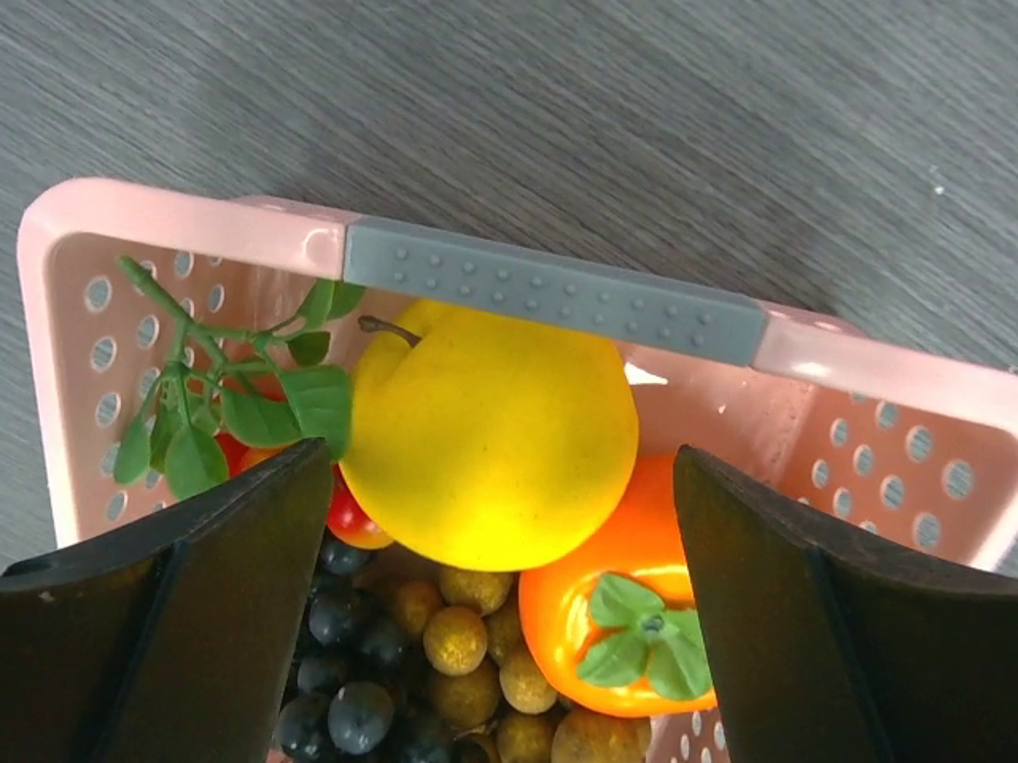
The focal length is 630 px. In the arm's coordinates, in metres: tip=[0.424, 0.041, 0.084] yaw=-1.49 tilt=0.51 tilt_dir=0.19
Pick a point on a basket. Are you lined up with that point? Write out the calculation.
Basket: at (893, 437)
Going straight down, the gripper lands at: (500, 454)
Gap right in the picture ~ 0.101 m
Gap up in the picture ~ -0.001 m
Picture right, in the arm's axes = (cos(yaw), sin(yaw)) = (cos(-1.49), sin(-1.49)) = (0.081, -0.997)
Picture up, in the arm's axes = (-sin(yaw), cos(yaw)) = (0.997, 0.081)
Move = gap right * picture right + gap up * picture up = 0.101 * (0.081, -0.997) + (-0.001) * (0.997, 0.081) = (0.007, -0.101) m
Goal = tip + move = (0.424, 0.041) + (0.007, -0.101) = (0.431, -0.060) m
Distance to move = sqrt(0.007**2 + (-0.101)**2) = 0.101 m
Lined up (within 0.02 m)? 0.101 >= 0.02, so no
